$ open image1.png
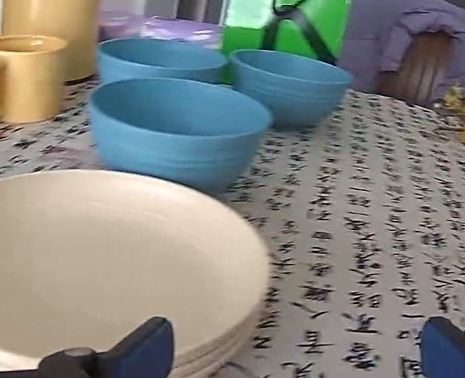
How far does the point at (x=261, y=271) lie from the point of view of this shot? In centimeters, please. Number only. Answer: 28.6
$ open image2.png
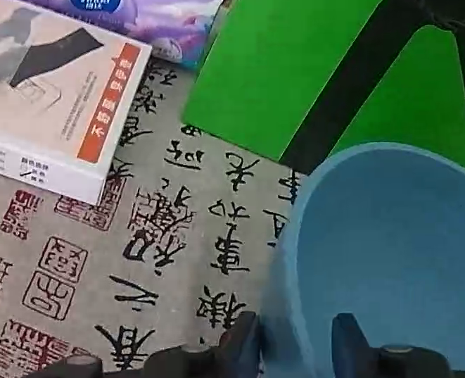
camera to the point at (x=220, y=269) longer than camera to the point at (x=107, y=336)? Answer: Yes.
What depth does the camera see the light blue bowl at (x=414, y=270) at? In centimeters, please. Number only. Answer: 22.0
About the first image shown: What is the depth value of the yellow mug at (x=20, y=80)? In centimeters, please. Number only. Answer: 51.2
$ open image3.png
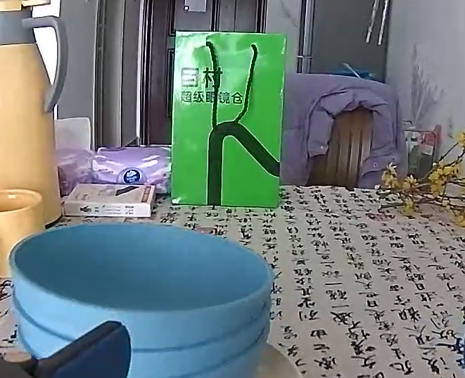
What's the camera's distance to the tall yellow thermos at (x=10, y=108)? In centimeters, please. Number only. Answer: 65.3
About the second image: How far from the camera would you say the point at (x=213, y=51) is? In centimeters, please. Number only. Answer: 25.7
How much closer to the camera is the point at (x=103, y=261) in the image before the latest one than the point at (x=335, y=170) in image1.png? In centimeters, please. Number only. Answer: 33.1
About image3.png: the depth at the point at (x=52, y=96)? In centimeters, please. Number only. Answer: 67.6
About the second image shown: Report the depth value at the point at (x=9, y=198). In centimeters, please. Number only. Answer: 21.4
